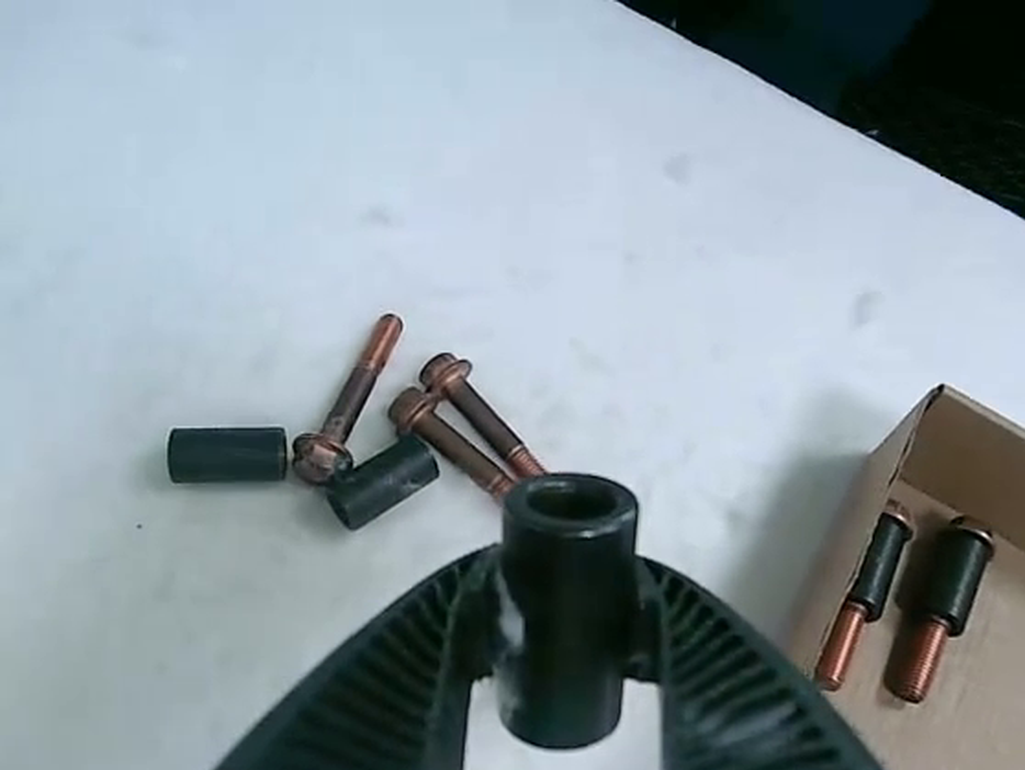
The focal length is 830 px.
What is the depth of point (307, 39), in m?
0.415
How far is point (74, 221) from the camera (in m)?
0.325
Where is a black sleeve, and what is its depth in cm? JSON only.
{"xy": [572, 537], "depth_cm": 11.6}
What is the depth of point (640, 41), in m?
0.476
